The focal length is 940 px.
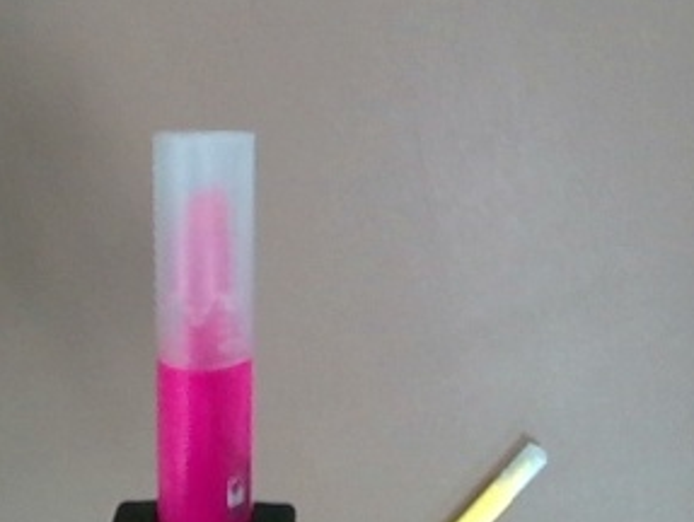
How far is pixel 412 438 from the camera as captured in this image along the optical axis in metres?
0.578

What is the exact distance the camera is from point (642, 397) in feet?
1.966

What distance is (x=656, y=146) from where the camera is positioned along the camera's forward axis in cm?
49.8

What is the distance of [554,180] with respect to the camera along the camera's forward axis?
49.7 centimetres

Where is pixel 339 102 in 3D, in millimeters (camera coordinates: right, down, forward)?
(-4, -76, 446)

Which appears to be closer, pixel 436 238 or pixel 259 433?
pixel 436 238

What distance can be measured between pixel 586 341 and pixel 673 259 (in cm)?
6.8

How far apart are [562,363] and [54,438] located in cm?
29.8

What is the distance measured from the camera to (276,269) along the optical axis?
491 mm

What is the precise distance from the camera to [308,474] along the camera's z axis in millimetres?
576

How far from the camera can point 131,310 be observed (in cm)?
48.5

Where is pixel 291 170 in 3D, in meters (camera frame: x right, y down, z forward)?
(-0.028, -0.045, 0.460)

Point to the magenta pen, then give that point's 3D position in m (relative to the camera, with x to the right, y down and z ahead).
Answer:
(201, 438), at (-0.023, 0.028, 0.146)

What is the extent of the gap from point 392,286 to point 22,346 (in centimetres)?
20.0

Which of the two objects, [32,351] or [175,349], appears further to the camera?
[32,351]

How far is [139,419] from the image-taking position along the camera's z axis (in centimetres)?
52.6

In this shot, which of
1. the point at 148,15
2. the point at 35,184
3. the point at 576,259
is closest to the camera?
the point at 148,15

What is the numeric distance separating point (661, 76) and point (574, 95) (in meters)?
0.045
